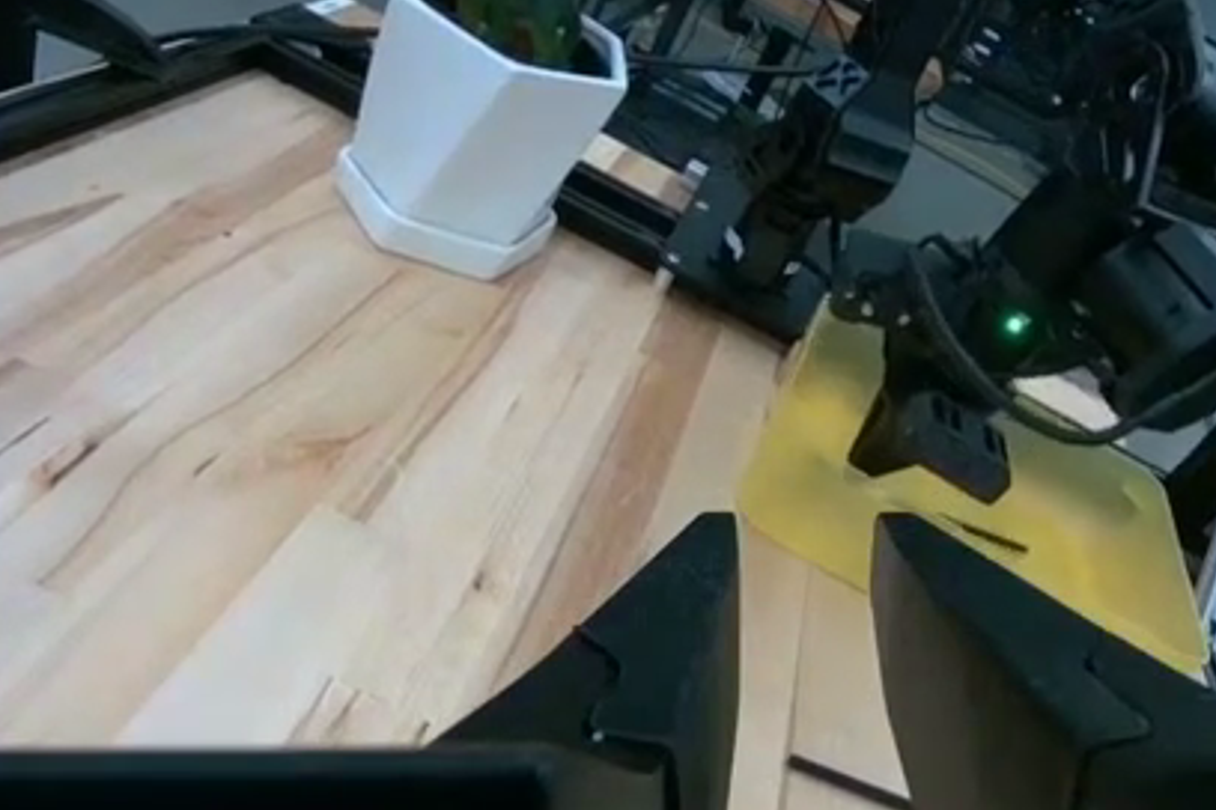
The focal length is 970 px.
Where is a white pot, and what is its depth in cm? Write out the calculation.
Location: (475, 129)
Edges: (367, 85), (579, 156)
Size in the image = √((579 - 367)² + (156 - 85)²) = 224 px
Physical size ≈ 12.1 cm
Distance = focal length × physical size / size in the image = 970 × 12.1 / 224 = 52.4 cm
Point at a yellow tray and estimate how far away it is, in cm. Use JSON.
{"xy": [1086, 516], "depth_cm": 62.4}
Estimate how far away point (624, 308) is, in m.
0.622
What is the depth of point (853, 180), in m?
0.611
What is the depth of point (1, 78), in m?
0.530
